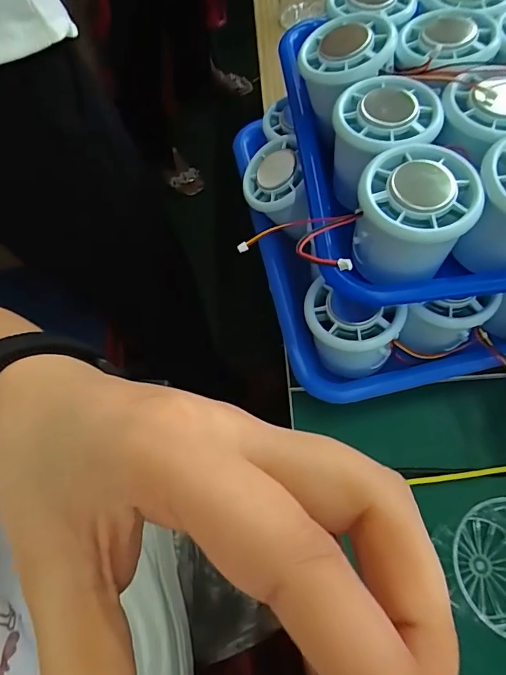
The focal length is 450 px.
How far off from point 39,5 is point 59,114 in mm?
82

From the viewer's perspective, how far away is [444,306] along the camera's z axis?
10.26 inches

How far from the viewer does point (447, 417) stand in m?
0.295

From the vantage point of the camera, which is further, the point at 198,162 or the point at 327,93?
the point at 198,162

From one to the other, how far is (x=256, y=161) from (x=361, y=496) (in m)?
0.271

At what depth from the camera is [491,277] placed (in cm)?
22.7

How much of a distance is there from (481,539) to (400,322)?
0.131 meters

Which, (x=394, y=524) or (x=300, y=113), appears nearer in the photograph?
(x=394, y=524)

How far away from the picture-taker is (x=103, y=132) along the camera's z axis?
1.378 ft

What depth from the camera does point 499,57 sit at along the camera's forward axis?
0.258 metres

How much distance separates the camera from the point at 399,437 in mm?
290

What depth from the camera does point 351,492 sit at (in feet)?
0.335

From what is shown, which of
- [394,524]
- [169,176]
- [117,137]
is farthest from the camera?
[169,176]

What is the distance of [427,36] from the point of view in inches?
10.46

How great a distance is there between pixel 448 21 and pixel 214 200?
121.6 centimetres

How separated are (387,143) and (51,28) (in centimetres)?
25.8

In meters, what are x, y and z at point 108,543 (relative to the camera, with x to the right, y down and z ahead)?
(-0.035, 0.049, 0.109)

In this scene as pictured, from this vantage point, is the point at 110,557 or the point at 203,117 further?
the point at 203,117

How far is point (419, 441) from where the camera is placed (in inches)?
11.37

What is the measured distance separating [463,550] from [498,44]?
285mm

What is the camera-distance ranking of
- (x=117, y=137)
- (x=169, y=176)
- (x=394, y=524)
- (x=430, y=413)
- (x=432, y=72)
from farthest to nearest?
(x=169, y=176)
(x=117, y=137)
(x=430, y=413)
(x=432, y=72)
(x=394, y=524)

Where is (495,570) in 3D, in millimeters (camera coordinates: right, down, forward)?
(133, 127, 251)

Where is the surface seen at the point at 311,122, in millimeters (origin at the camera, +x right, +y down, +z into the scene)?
(39, -145, 305)
